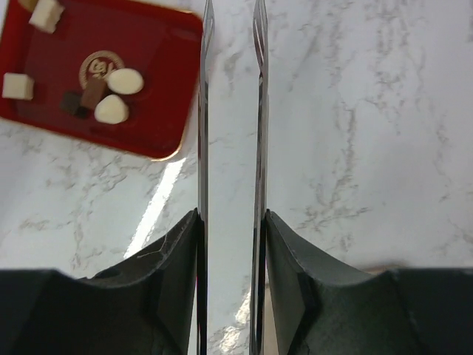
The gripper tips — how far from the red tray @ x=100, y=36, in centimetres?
Around 30.9 centimeters.
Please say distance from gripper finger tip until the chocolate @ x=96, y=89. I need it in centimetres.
Around 26.0 centimeters.
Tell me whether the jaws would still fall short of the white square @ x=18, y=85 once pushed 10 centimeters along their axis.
Yep.
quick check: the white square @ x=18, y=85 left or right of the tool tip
Left.
